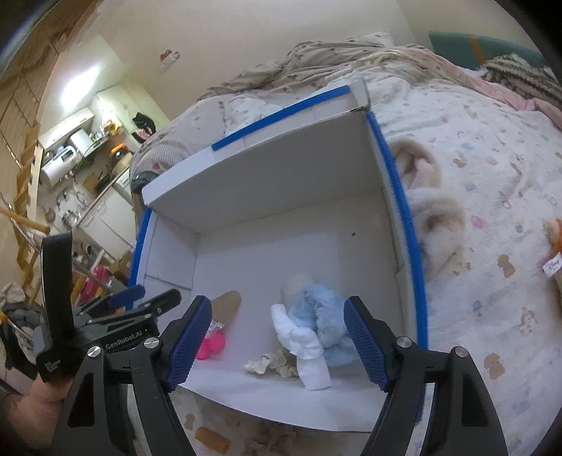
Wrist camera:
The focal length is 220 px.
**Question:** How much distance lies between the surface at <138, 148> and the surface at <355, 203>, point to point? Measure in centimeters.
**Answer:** 343.1 centimeters.

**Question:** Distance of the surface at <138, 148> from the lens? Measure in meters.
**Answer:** 2.496 meters.

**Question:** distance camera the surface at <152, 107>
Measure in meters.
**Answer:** 2.650 meters.

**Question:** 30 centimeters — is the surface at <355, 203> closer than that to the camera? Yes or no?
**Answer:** Yes.

